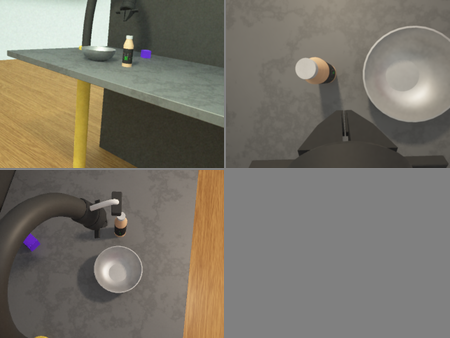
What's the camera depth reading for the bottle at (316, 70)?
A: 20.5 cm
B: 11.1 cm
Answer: A
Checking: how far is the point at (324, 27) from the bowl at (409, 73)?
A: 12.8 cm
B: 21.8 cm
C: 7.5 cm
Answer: B
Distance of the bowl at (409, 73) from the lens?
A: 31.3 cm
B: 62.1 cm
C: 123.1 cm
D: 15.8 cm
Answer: A
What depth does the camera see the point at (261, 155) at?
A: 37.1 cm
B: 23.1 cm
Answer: A
